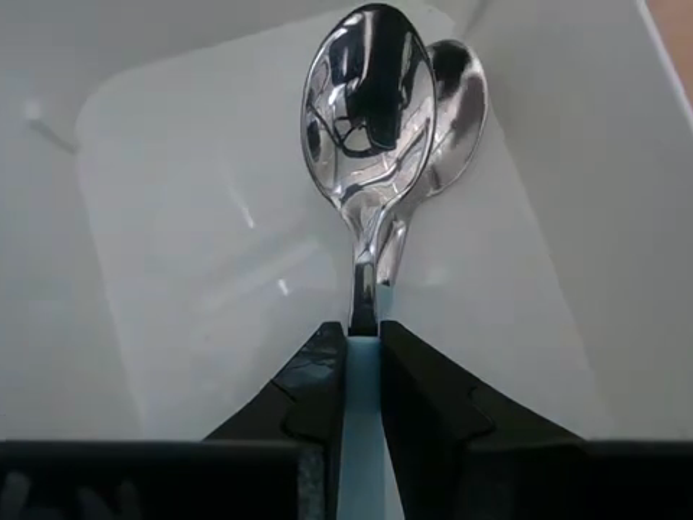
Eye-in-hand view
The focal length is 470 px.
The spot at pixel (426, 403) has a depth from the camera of 0.071 meters.
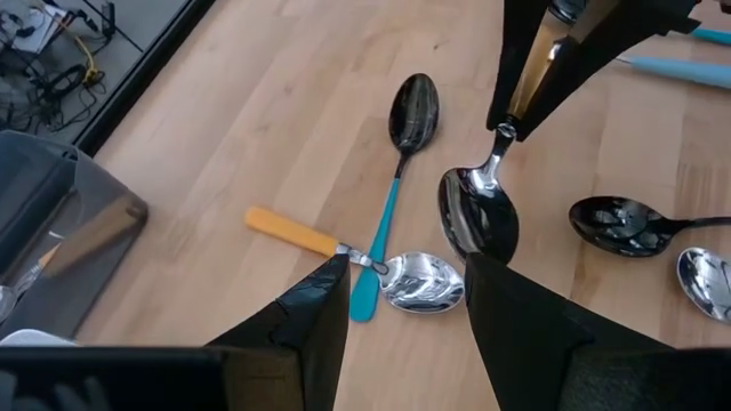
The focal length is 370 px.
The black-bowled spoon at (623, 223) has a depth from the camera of 0.219 meters.
